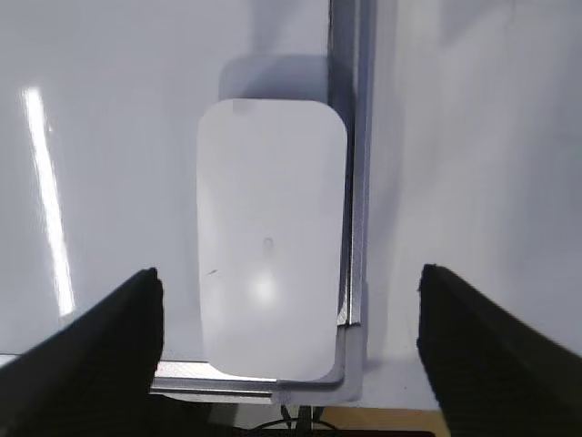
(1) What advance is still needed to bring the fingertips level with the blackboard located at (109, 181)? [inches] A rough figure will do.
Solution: It's 5 inches.
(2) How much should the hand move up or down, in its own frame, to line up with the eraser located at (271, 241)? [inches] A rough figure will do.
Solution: Move the gripper 1 inch down.
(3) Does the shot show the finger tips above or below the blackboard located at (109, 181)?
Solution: The finger tips appear below the blackboard located at (109, 181) in the shot.
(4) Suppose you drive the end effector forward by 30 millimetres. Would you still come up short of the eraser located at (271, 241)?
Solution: yes
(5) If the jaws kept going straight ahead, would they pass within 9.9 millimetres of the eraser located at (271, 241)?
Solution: no
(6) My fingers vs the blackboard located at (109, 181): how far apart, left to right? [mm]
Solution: 90 millimetres to the left, more or less.
